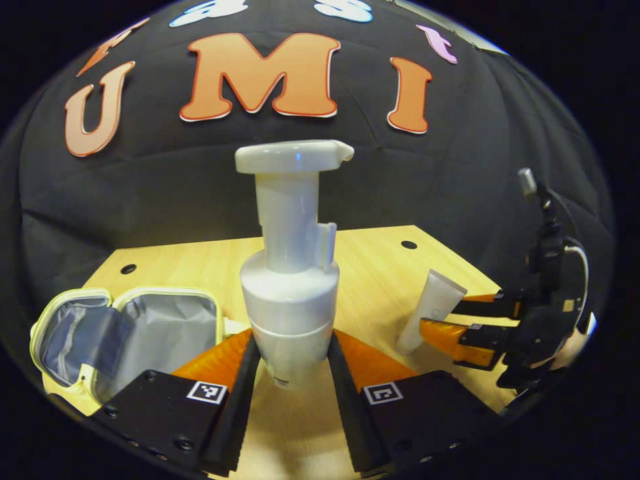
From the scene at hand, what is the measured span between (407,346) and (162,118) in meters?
0.728

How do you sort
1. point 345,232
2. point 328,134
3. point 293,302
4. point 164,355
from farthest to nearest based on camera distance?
point 345,232
point 328,134
point 164,355
point 293,302

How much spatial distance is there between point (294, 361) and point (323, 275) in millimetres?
64

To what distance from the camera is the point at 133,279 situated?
41.0 cm

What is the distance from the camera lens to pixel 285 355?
0.099 meters

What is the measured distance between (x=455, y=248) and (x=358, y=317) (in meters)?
0.774

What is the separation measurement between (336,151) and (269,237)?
0.150 ft

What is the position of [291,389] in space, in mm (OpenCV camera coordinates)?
(-18, 134, 129)

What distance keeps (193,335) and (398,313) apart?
1.292ft

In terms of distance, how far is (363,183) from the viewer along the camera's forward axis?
0.614 metres

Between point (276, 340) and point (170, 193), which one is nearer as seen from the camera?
point (276, 340)

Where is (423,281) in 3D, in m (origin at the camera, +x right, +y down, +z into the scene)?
(0.264, 0.116, 0.485)

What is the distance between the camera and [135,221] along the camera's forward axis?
1.544 feet

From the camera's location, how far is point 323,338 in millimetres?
102

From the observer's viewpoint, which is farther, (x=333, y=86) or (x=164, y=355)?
(x=333, y=86)

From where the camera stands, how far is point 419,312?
0.830ft

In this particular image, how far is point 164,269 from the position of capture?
471 millimetres

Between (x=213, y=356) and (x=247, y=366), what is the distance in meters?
0.021

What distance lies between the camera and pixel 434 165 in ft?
2.075

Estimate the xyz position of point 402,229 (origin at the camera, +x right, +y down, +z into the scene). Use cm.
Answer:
(30.7, -4.4, 75.2)

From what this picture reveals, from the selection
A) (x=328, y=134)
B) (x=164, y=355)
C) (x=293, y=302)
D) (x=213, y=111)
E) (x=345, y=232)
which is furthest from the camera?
(x=345, y=232)

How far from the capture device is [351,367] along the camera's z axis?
91 mm

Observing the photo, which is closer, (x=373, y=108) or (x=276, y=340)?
(x=276, y=340)
